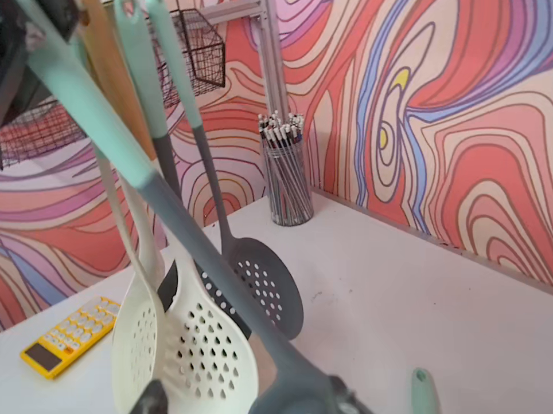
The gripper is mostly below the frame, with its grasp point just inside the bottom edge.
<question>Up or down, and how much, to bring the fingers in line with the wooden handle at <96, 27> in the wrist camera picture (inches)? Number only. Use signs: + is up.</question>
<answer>2</answer>
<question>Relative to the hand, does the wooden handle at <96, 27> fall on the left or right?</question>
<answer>left</answer>
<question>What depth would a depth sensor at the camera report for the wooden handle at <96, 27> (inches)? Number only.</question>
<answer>11</answer>
